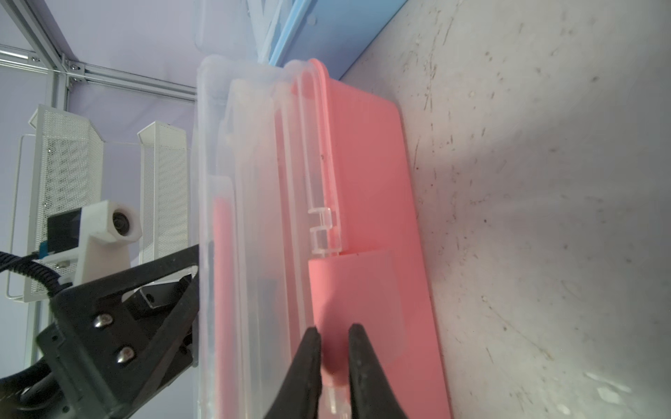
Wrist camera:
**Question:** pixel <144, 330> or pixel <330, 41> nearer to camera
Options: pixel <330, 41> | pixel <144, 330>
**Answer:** pixel <144, 330>

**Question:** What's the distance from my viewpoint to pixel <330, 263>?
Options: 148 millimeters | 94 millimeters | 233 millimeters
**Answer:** 94 millimeters

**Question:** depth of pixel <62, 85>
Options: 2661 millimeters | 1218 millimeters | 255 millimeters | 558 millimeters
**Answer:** 558 millimeters

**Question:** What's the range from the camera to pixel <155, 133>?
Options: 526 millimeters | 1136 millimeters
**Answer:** 526 millimeters

